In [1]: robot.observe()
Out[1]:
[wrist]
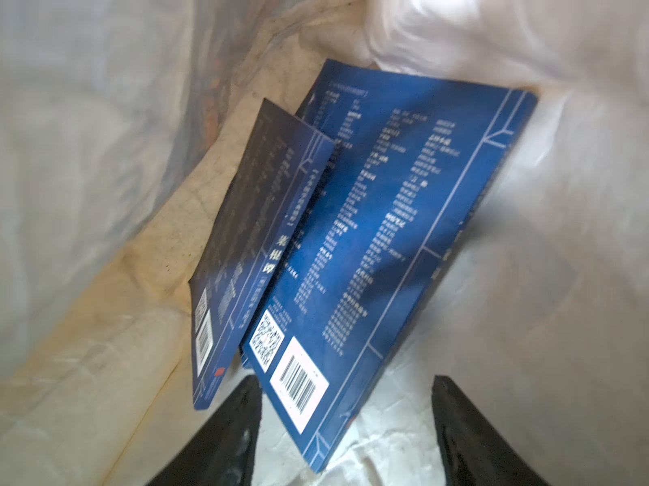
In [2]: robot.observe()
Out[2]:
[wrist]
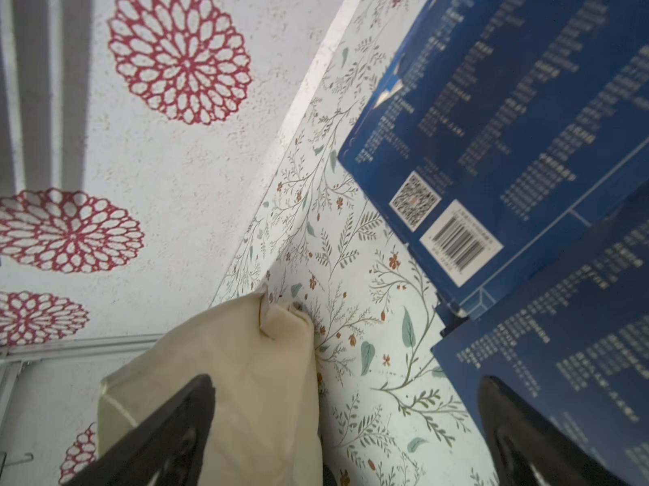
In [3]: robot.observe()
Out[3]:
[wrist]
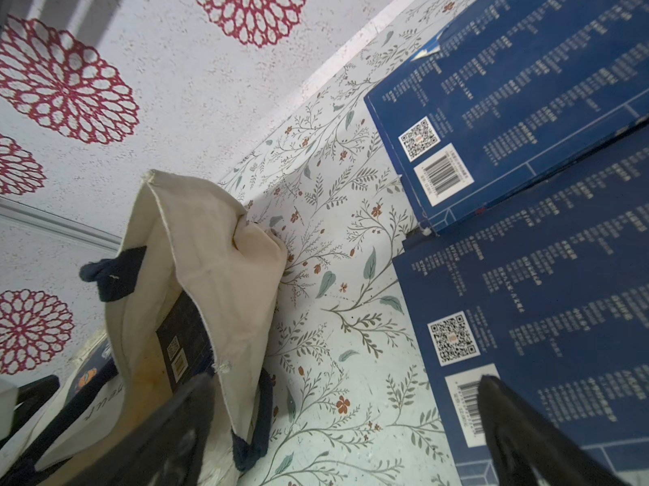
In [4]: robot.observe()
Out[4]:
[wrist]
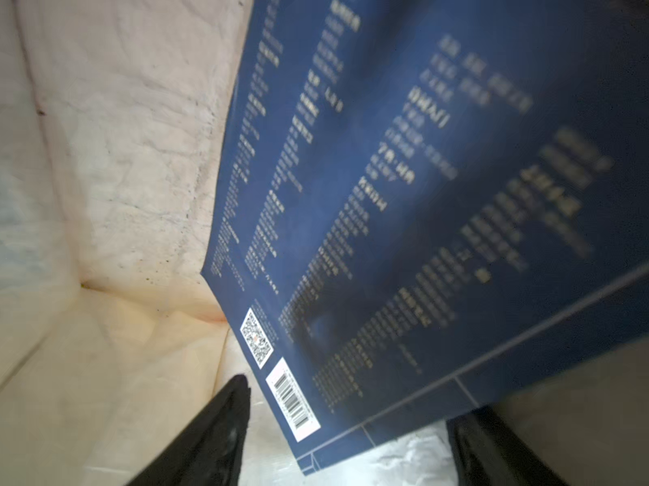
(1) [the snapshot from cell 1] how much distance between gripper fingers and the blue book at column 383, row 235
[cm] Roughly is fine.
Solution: 8 cm
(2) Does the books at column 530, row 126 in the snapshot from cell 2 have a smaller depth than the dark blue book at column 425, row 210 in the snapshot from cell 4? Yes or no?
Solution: No
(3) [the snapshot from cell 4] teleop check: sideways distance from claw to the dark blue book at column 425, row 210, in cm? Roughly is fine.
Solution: Right: 2 cm
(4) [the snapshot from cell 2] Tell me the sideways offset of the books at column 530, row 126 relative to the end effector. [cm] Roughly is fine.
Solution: Right: 8 cm
